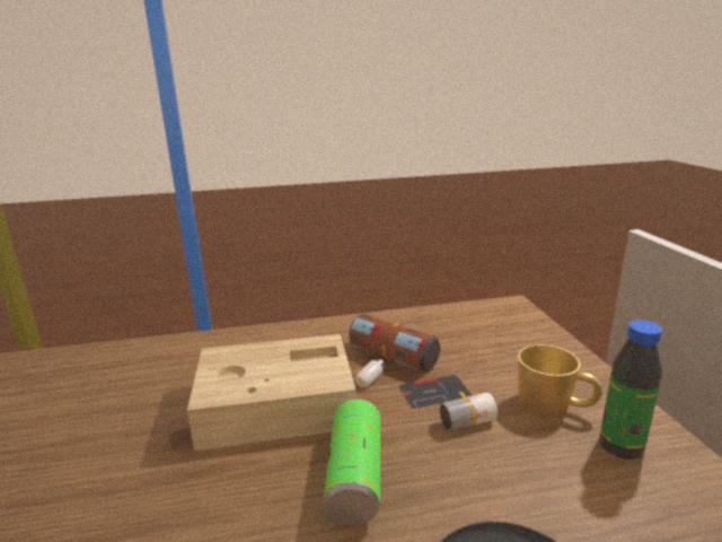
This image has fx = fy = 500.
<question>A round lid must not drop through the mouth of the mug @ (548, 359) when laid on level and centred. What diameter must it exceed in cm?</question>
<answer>about 6.8cm</answer>
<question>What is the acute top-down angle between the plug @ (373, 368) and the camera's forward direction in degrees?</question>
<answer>about 32°</answer>
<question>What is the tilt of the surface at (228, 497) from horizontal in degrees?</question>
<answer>about 0°</answer>
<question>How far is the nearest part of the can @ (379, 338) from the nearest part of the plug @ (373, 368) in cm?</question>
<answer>about 1.5cm</answer>
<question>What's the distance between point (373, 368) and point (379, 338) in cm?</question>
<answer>about 5.5cm</answer>
